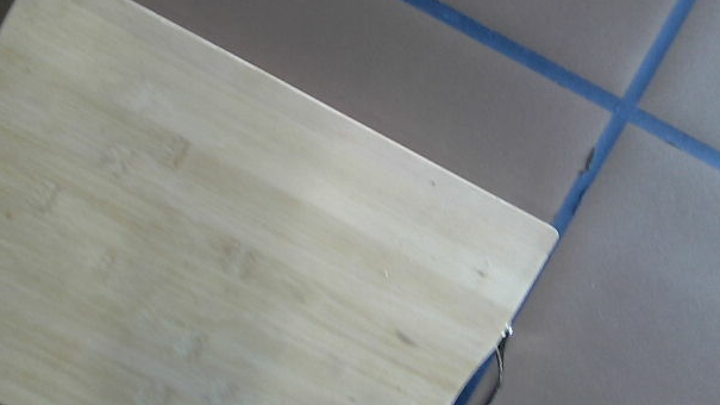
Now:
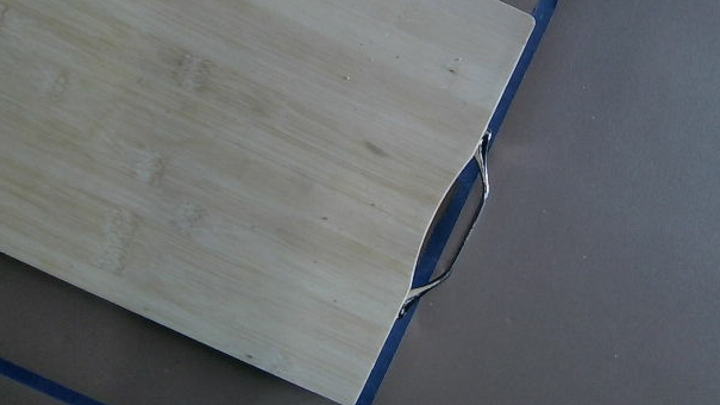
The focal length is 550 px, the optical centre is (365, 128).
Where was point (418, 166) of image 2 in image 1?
[442, 356]
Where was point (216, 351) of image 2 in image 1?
out of view
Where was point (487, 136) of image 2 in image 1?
[508, 331]
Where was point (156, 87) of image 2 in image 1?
[202, 271]
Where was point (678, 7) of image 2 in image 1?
[679, 224]
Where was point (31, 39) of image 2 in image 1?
[81, 219]
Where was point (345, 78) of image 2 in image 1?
[383, 273]
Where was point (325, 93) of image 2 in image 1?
[363, 286]
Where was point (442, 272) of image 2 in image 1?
out of view
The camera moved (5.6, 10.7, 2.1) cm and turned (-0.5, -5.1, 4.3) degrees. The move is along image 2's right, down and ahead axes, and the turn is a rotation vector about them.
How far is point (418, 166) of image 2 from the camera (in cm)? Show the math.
In image 1: (442, 356)
Lens distortion: small
Corrected for the turn = (442, 356) rotated by (0.5, 5.1, -4.3) degrees = (509, 346)
Shift in y = 346 - 166 = 180 px
Pixels from centre = 346 - 128 = 218 px
Depth = (focal length * move down - pixels from centre * move ahead) / shift = (550 * 10.7 - 218 * 2.1) / 180 = (5885 - 457.8) / 180 = 5427.2 / 180 = 30.2 cm
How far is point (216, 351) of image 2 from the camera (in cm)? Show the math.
In image 1: out of view, so can't triangulate
Estimated depth: about 32.3 cm
